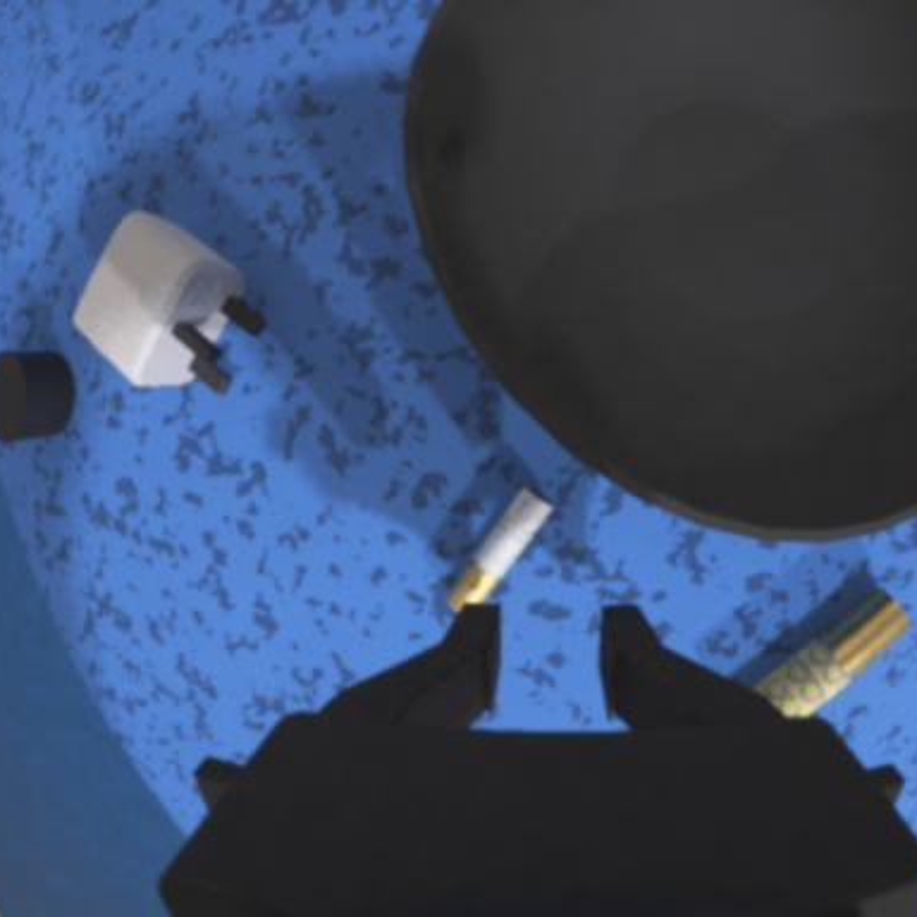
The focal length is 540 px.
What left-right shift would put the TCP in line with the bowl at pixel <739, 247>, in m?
Something like 0.059 m right.

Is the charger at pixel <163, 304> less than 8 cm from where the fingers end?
No

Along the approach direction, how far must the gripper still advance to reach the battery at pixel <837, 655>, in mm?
Close to 20 mm.

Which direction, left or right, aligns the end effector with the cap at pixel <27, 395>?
My answer: left.

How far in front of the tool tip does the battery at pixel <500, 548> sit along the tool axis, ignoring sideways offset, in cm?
2.5 cm in the pointing direction.

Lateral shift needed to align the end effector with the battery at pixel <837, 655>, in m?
From here, 0.099 m right.

